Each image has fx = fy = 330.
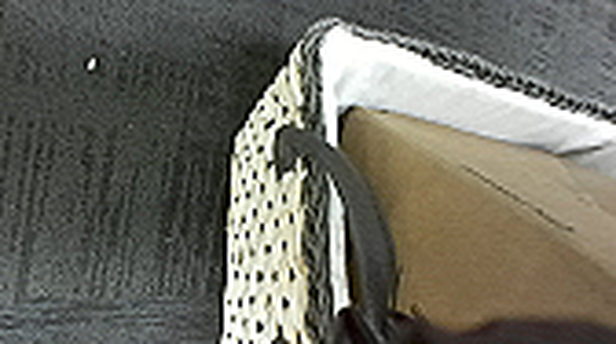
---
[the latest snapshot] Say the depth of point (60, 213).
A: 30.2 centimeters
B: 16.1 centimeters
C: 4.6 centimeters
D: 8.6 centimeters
A
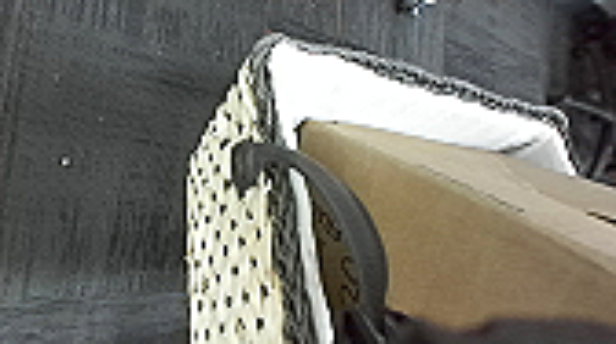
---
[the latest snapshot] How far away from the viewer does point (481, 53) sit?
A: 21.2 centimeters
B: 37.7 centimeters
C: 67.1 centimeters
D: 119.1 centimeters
D
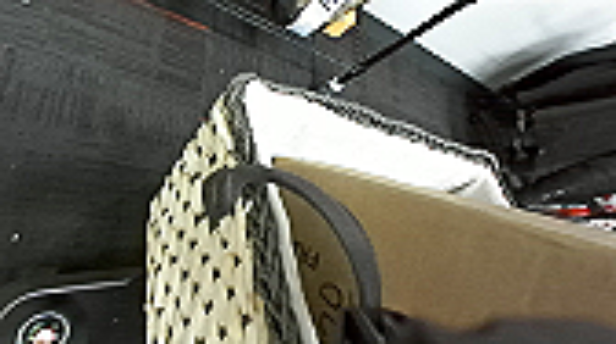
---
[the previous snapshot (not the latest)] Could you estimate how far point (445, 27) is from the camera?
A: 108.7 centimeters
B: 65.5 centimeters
A
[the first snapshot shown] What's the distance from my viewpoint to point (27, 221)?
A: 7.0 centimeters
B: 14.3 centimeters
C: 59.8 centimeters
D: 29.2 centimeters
D
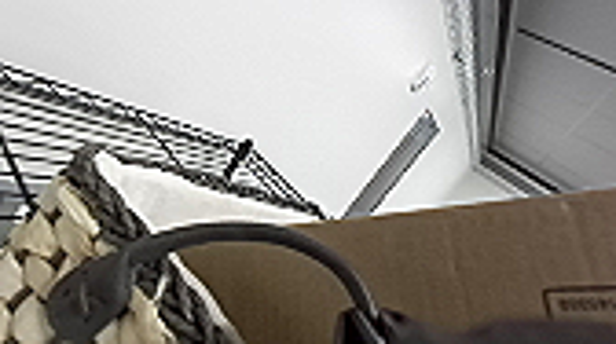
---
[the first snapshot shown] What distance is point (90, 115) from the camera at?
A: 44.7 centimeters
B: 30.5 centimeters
B
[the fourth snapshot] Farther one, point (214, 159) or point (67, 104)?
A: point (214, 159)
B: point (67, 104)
A
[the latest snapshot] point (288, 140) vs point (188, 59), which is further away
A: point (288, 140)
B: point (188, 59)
A
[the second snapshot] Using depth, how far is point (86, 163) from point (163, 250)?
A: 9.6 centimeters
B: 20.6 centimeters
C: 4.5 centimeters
B
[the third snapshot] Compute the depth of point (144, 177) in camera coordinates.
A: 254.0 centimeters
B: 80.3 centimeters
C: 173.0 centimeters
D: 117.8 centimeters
B
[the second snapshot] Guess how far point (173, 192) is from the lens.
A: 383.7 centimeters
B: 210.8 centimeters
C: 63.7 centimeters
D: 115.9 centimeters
C
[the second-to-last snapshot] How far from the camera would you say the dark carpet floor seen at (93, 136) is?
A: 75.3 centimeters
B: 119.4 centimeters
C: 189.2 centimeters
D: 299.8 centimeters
A
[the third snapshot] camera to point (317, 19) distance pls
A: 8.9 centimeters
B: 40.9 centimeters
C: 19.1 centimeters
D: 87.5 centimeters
D
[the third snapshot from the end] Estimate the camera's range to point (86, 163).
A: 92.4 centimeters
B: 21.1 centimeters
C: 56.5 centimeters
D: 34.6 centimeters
C
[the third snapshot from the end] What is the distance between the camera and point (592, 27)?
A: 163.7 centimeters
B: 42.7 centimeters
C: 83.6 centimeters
A
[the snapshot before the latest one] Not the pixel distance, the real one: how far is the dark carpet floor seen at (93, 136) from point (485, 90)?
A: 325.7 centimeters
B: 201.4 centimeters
B
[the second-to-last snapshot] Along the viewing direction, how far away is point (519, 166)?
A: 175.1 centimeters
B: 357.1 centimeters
A
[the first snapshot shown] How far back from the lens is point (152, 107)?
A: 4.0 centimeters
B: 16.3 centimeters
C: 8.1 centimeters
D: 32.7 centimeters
D
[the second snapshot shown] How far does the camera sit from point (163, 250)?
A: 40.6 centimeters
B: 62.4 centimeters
B
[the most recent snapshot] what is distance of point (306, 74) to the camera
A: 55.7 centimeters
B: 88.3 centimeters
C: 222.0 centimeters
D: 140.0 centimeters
B
